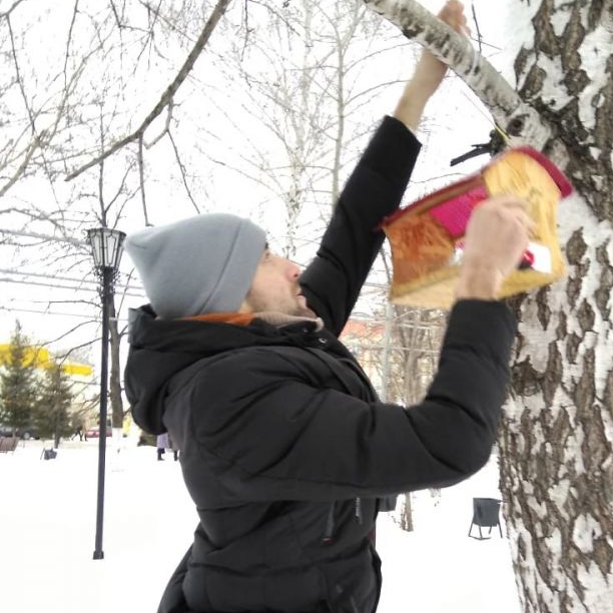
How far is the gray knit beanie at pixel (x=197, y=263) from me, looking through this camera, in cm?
165.7 centimetres
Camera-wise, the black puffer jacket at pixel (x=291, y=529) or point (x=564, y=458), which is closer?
The black puffer jacket at pixel (x=291, y=529)
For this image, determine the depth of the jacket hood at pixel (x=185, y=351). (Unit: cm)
158.3 centimetres
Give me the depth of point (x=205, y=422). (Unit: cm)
148.7 centimetres
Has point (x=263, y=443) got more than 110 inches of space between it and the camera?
No
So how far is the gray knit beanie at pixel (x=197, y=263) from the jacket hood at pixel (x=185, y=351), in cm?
18.1 centimetres
